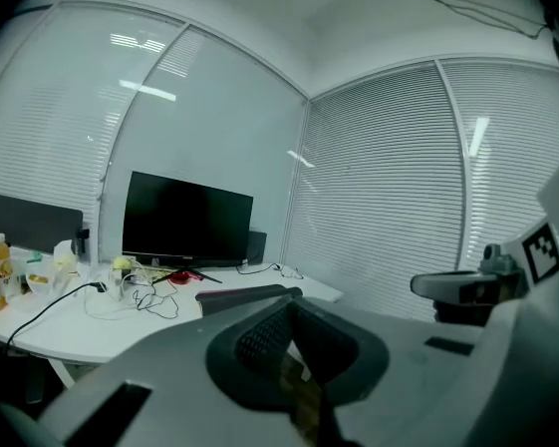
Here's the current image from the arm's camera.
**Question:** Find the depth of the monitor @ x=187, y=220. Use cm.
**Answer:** Depth: 64.2 centimetres.

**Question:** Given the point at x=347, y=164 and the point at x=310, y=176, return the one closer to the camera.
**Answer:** The closer one is the point at x=347, y=164.

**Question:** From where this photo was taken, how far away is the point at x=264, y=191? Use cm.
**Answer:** It's 110.6 centimetres away.

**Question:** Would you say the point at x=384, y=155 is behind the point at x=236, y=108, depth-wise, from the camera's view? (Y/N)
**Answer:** N

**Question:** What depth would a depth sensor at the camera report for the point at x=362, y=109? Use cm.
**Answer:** I'd estimate 85.2 centimetres.

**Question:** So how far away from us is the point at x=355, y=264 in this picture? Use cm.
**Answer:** About 81.9 centimetres from the camera.

